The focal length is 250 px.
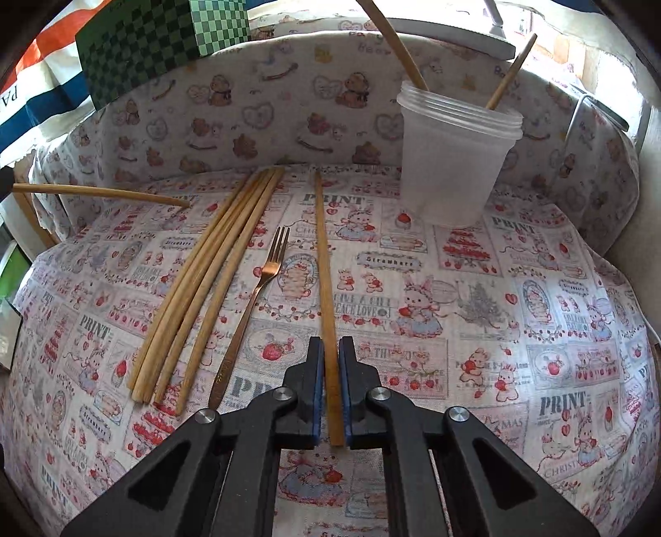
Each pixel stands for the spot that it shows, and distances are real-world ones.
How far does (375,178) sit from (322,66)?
12.4cm

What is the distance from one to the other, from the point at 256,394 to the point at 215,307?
62mm

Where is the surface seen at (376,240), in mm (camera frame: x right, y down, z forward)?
(34, -28, 182)

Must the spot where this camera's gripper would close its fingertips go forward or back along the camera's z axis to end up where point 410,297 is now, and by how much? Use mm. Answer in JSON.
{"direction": "forward", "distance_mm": 22}

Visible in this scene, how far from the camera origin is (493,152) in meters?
0.127

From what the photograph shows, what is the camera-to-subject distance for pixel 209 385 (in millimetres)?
120

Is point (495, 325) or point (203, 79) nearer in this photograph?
point (495, 325)

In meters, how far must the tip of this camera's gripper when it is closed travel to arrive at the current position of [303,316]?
0.028

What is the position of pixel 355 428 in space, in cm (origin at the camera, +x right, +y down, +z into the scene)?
(0.8, 4.7, 6.9)

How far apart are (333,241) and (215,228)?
0.323 ft

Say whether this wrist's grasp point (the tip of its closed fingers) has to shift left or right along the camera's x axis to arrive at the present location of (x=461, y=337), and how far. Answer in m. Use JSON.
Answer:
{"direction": "right", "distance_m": 0.075}

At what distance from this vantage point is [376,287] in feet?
0.514

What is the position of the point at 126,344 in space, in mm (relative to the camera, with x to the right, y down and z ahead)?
(-145, 47, 133)

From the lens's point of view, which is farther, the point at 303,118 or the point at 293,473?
the point at 303,118

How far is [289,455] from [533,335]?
0.537 feet

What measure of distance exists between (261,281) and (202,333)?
5.1 centimetres

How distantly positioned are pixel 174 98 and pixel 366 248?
26.0 centimetres

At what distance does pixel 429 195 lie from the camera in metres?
0.176

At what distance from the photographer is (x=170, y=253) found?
18.5 centimetres

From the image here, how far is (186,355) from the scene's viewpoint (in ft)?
0.425

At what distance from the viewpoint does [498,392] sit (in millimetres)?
108

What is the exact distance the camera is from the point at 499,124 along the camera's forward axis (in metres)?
0.108

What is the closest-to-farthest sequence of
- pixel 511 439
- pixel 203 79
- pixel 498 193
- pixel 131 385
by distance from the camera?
pixel 511 439, pixel 131 385, pixel 203 79, pixel 498 193

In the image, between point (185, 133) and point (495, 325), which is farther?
point (185, 133)

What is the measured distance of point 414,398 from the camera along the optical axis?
0.370 ft

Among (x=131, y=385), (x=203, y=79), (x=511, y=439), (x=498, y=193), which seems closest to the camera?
(x=511, y=439)

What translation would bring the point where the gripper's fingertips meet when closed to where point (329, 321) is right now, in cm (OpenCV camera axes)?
(-0.1, -1.2, 1.2)
